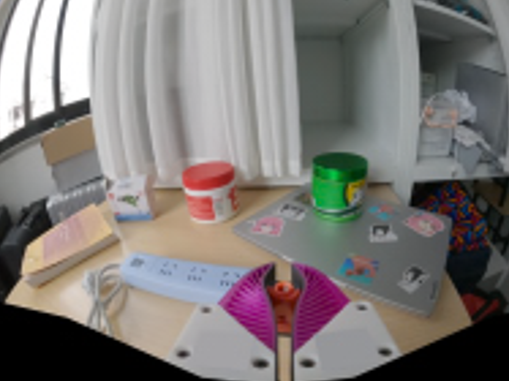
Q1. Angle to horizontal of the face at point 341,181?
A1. 85°

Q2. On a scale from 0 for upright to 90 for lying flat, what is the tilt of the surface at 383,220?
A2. 89°

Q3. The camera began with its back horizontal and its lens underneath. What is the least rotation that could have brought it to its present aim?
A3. 65°

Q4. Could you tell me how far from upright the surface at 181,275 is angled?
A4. 86°

